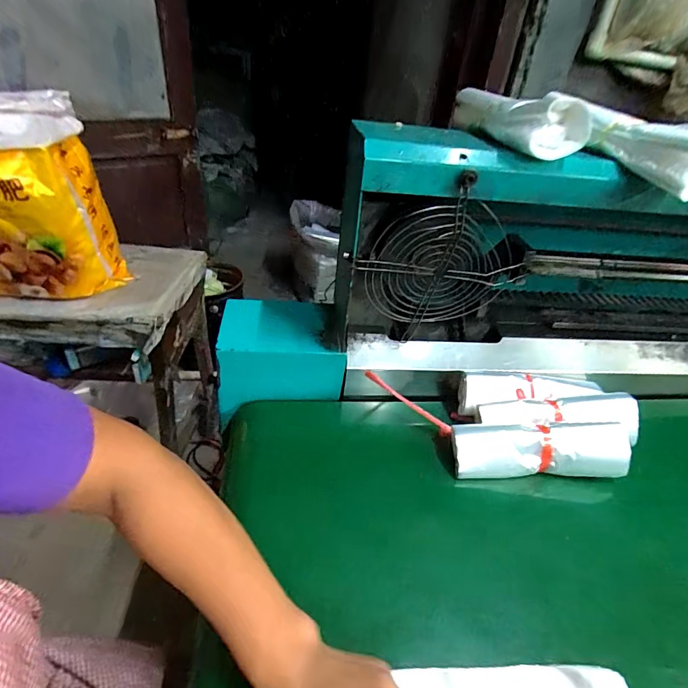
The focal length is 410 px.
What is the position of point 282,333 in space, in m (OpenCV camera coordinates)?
(-0.084, -0.014, 0.565)

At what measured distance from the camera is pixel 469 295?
50.5 centimetres

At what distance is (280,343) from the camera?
1.798 ft

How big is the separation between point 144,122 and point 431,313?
143.4cm

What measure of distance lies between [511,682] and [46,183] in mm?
977

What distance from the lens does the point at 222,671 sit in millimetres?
363

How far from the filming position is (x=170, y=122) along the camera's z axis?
1.48 meters

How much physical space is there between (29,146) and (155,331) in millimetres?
388

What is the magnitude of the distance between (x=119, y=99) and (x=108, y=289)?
2.579 ft

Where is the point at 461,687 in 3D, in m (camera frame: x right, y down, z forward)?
(0.093, 0.269, 0.327)

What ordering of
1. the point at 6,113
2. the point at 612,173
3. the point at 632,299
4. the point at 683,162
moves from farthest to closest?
the point at 6,113 > the point at 632,299 > the point at 612,173 > the point at 683,162

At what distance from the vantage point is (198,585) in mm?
303

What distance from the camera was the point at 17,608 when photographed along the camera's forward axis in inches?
9.47

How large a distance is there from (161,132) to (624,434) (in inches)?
66.12

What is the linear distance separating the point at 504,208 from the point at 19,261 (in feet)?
3.02

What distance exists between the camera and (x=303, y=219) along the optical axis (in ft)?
6.18

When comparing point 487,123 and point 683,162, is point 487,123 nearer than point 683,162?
No

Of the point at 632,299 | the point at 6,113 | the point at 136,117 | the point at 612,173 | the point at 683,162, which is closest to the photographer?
the point at 683,162

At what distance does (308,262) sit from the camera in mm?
1834

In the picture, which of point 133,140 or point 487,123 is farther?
point 133,140

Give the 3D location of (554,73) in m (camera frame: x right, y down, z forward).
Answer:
(0.567, -0.731, 1.095)

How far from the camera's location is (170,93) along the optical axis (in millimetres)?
1607
